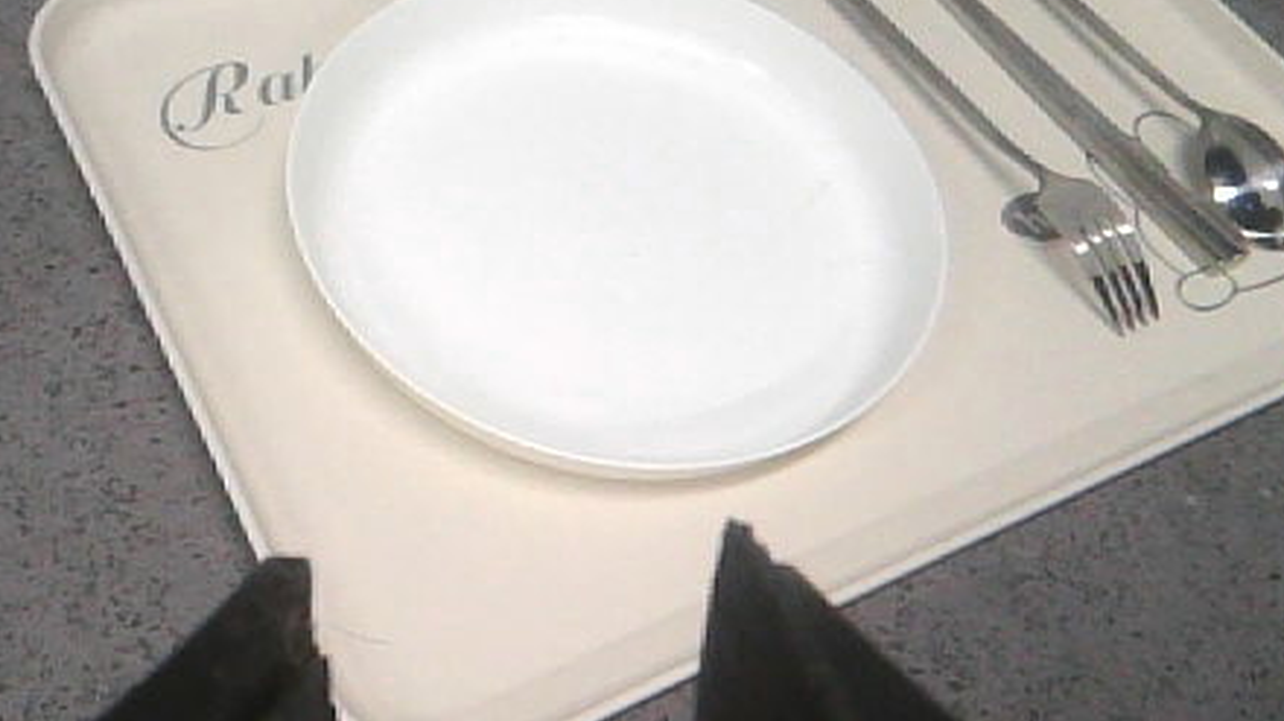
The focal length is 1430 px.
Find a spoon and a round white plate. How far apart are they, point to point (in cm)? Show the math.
Spoon: at (1238, 173), depth ≈ 44.8 cm
Round white plate: at (614, 208), depth ≈ 40.8 cm
Gap across the image ≈ 19.6 cm
Depth gap = 44.8 - 40.8 = 4.0 cm
Straight-line distance = sqrt(gap across the image^2 + depth gap^2) = sqrt(19.6^2 + 4.0^2) = 20.0 cm
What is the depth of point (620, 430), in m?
0.363
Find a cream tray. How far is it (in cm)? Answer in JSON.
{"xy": [477, 602], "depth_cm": 33.4}
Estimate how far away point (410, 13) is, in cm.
42.4
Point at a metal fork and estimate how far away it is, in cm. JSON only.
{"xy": [1052, 202], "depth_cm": 42.9}
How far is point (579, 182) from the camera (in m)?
0.412
